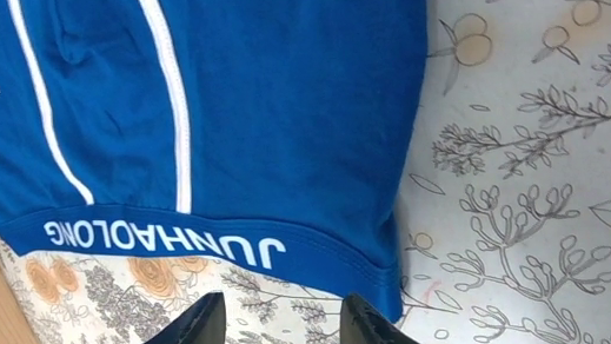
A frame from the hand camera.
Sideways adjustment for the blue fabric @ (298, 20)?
0.6cm right
